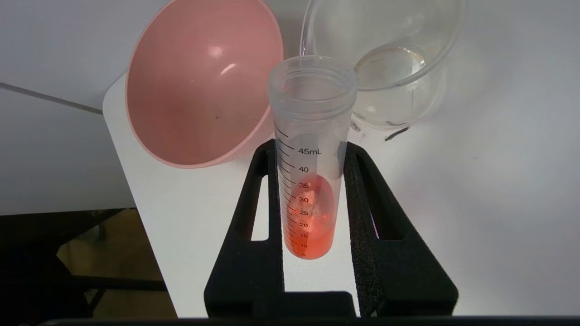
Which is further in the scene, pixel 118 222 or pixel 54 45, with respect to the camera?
pixel 118 222

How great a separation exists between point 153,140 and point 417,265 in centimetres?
23.6

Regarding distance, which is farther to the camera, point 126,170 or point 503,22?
point 126,170

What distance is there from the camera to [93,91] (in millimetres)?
365

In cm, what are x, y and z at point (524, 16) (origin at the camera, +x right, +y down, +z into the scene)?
(17.7, -10.7, 21.5)

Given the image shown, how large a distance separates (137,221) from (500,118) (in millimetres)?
1471

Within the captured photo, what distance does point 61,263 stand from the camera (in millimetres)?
853

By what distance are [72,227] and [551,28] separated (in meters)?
1.110

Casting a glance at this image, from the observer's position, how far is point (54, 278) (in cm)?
75.6

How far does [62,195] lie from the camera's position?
61.1 cm

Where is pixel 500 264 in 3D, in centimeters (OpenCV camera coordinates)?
(15.2, 7.4, 20.6)

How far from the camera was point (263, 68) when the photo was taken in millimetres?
280

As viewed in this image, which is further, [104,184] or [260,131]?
[104,184]

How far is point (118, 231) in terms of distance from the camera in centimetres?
139.9

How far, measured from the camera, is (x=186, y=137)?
0.279 meters

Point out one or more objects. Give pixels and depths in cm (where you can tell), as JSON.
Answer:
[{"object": "beaker", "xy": [390, 68]}, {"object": "pink bowl", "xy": [199, 85], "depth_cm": 29.7}]

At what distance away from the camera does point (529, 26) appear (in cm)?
21.3

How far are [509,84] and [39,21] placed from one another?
40.3 cm
